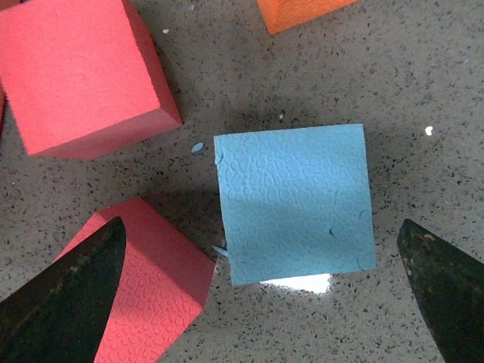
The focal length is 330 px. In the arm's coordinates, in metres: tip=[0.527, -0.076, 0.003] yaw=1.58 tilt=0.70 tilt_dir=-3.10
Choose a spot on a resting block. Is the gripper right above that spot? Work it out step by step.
Resting block: pixel (74, 55)
Spot straight below the gripper: (251, 238)
Offset right in the image ≈ -0.070 m
Offset up in the image ≈ 0.070 m
Image right, in the arm's axes = (cos(yaw), sin(yaw)) = (cos(1.58), sin(1.58)) = (-0.009, 1.000)
Image up, in the arm's axes = (-sin(yaw), cos(yaw)) = (-1.000, -0.009)
Move = offset right × image right + offset up × image up = -0.070 × (-0.009, 1.000) + 0.070 × (-1.000, -0.009) = (-0.069, -0.071) m
New position = tip + move = (0.527, -0.076) + (-0.069, -0.071) = (0.458, -0.147) m
Length of the move = √((-0.069)² + (-0.071)²) = 0.099 m
Lined up (within 0.02 m)? 0.099 ≥ 0.02, so no
